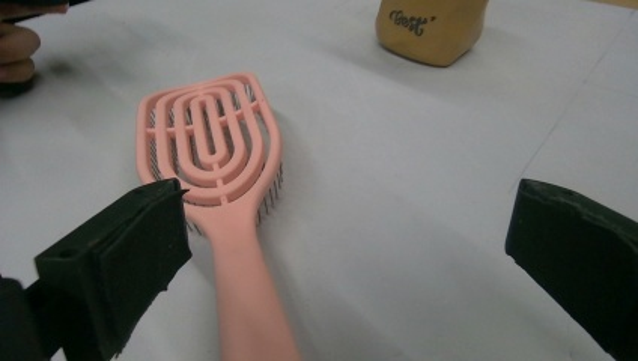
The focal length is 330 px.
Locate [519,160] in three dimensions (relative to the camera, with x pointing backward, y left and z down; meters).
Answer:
(-0.192, -0.119, -0.012)

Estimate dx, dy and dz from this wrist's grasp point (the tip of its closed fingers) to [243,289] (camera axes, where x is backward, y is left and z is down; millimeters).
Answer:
(-12, 38, 35)

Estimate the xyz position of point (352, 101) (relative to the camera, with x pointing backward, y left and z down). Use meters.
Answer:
(-0.239, -0.025, -0.058)

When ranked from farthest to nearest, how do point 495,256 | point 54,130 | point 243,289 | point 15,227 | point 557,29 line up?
point 557,29 → point 54,130 → point 15,227 → point 495,256 → point 243,289

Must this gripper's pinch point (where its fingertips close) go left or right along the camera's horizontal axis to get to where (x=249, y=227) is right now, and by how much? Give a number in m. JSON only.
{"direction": "left", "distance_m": 0.039}

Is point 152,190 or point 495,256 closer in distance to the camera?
point 152,190

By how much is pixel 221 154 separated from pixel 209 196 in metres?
0.02

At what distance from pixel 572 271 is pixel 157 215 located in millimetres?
91

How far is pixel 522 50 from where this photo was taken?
27.2 centimetres

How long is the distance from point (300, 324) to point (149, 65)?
269 millimetres

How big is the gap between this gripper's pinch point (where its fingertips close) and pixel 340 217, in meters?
0.06

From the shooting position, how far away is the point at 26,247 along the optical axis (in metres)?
0.17

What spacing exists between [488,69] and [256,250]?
0.756 ft

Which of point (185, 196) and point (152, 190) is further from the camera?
point (185, 196)

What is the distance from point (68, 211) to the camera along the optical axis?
18.7cm

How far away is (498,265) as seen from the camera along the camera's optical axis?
0.494 feet

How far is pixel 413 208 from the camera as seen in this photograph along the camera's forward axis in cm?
17.4

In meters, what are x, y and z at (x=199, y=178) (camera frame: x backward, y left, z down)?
(-0.158, 0.058, -0.001)

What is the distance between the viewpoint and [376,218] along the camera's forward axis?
0.562 feet

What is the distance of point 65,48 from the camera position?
32.4 centimetres

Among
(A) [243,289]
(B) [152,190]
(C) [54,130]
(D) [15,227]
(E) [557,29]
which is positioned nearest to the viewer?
(B) [152,190]

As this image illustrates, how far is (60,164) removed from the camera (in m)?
0.21

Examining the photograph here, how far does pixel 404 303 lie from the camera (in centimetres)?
14.2

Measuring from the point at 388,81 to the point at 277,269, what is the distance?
0.561ft

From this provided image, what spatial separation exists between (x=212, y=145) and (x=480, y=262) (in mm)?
146

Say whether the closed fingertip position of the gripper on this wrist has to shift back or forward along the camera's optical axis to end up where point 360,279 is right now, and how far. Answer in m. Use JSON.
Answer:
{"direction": "forward", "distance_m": 0.038}

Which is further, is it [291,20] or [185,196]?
[291,20]
